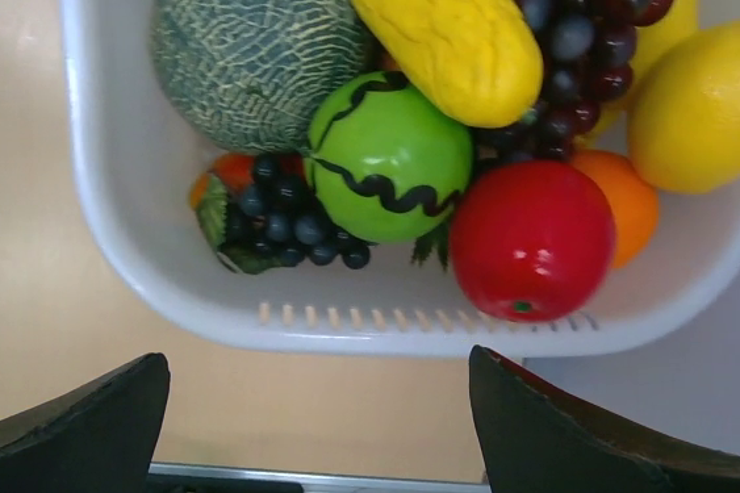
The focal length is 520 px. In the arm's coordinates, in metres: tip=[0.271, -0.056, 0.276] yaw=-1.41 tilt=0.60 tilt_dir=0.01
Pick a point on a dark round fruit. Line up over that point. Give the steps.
Dark round fruit: at (614, 46)
Spot straight below the gripper: (298, 249)
Error right in the picture ≈ 0.137 m
Error up in the picture ≈ 0.098 m
Picture right, in the arm's axes = (cos(yaw), sin(yaw)) = (cos(-1.41), sin(-1.41)) = (0.160, -0.987)
Picture up, in the arm's axes = (-sin(yaw), cos(yaw)) = (0.987, 0.160)
Move = error right · picture right + error up · picture up = 0.137 · (0.160, -0.987) + 0.098 · (0.987, 0.160) = (0.119, -0.120) m
Goal = tip + move = (0.271, -0.056) + (0.119, -0.120) = (0.390, -0.176) m
Length of the move = √(0.119² + (-0.120)²) = 0.169 m
Already lined up (within 0.02 m)? 0.169 ≥ 0.02, so no
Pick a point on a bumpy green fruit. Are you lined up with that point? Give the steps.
Bumpy green fruit: at (389, 163)
Spot straight below the gripper: (298, 249)
Error right in the picture ≈ 0.039 m
Error up in the picture ≈ 0.050 m
Picture right, in the arm's axes = (cos(yaw), sin(yaw)) = (cos(-1.41), sin(-1.41)) = (0.160, -0.987)
Picture up, in the arm's axes = (-sin(yaw), cos(yaw)) = (0.987, 0.160)
Move = error right · picture right + error up · picture up = 0.039 · (0.160, -0.987) + 0.050 · (0.987, 0.160) = (0.056, -0.030) m
Goal = tip + move = (0.271, -0.056) + (0.056, -0.030) = (0.327, -0.086) m
Length of the move = √(0.056² + (-0.030)²) = 0.064 m
Lined up (within 0.02 m)? 0.064 ≥ 0.02, so no
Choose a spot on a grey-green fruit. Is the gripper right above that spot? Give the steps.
Grey-green fruit: at (251, 49)
Spot straight below the gripper: (298, 249)
Error right in the picture ≈ -0.019 m
Error up in the picture ≈ 0.100 m
Picture right, in the arm's axes = (cos(yaw), sin(yaw)) = (cos(-1.41), sin(-1.41)) = (0.160, -0.987)
Picture up, in the arm's axes = (-sin(yaw), cos(yaw)) = (0.987, 0.160)
Move = error right · picture right + error up · picture up = -0.019 · (0.160, -0.987) + 0.100 · (0.987, 0.160) = (0.096, 0.035) m
Goal = tip + move = (0.271, -0.056) + (0.096, 0.035) = (0.367, -0.021) m
Length of the move = √(0.096² + 0.035²) = 0.102 m
Lined up (within 0.02 m)? 0.102 ≥ 0.02, so no
